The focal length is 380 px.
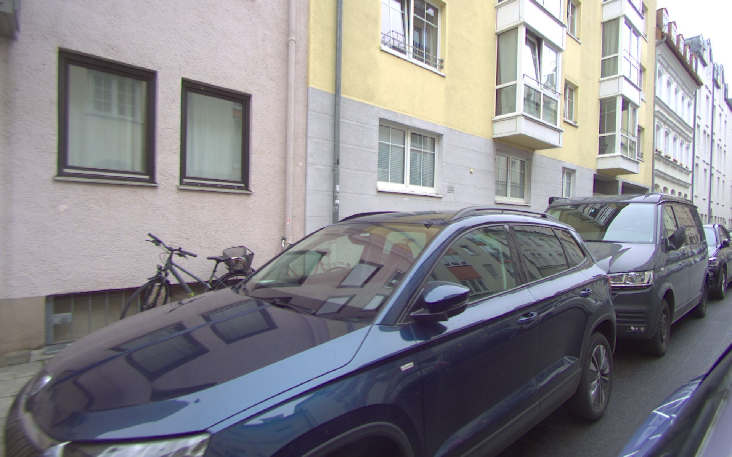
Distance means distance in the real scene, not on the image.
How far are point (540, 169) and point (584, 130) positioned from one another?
11.3ft

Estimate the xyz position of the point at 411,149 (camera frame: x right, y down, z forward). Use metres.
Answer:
(1.01, -1.44, 7.59)

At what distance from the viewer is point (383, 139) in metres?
7.17

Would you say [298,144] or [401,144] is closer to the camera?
[298,144]

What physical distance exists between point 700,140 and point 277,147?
32887 mm

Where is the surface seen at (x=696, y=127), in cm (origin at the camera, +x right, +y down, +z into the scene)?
(2196, -608, 2480)

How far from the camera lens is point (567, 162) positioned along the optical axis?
12.1 meters

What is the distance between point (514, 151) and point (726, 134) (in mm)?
37315

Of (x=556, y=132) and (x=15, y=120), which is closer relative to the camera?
(x=15, y=120)

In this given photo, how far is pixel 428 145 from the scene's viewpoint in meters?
8.05

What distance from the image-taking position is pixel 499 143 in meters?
9.48

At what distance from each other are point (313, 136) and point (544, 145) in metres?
7.44

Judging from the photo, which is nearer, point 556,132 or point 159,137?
point 159,137

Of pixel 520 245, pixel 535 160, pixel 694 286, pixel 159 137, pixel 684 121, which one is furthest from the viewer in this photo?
pixel 684 121

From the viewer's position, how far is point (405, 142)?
7.53m

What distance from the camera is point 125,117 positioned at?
4.74 metres

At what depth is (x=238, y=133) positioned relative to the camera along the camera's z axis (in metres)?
5.66

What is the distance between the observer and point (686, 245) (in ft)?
17.2

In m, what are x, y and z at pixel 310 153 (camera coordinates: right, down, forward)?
(-0.79, -1.08, 5.96)

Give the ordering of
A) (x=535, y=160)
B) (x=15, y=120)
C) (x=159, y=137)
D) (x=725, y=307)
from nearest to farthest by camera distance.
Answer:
(x=15, y=120) → (x=159, y=137) → (x=725, y=307) → (x=535, y=160)

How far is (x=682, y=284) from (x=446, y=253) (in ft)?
12.3

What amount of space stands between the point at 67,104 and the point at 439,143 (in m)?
6.36

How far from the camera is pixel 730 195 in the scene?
3571cm
